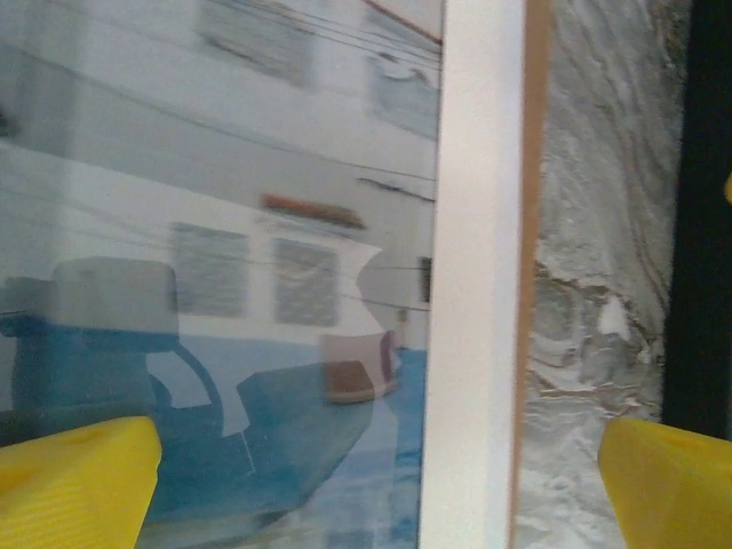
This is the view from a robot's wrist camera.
In terms of distance from the camera, does the surface at x=426, y=198 exceed the surface at x=612, y=62? Yes or no?
=> No
In terms of distance from the camera, does the surface at x=578, y=304 exceed the surface at x=45, y=371? Yes or no?
=> Yes
In terms of distance from the camera, does the surface at x=546, y=150 exceed the surface at x=458, y=310? Yes or no?
=> Yes
